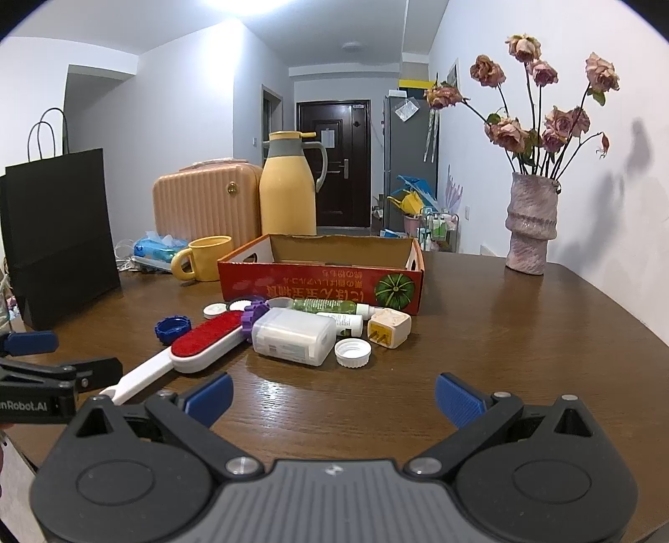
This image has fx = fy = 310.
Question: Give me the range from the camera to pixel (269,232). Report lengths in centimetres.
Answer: I'd say 73.1 cm.

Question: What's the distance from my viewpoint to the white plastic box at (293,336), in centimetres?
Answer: 33.7 cm, roughly.

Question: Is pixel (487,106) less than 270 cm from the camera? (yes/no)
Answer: Yes.

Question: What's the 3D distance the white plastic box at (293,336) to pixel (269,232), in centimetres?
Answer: Estimated: 45.9 cm.

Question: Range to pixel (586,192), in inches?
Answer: About 23.6 in from the camera.

